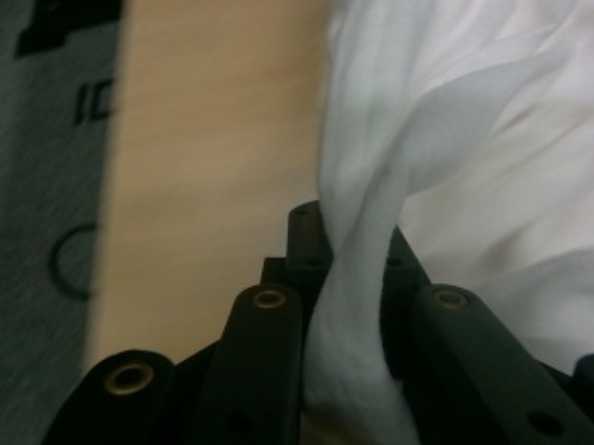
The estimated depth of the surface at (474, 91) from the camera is one hundred fourteen millimetres.
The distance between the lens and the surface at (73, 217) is eight hundred ninety-five millimetres.
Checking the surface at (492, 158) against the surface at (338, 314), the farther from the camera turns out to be the surface at (492, 158).
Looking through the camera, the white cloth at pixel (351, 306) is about seventy-seven millimetres away.
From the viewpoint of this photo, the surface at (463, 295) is seventy-five millimetres away.
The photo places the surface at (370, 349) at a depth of seventy-four millimetres.
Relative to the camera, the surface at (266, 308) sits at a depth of seventy-two millimetres.
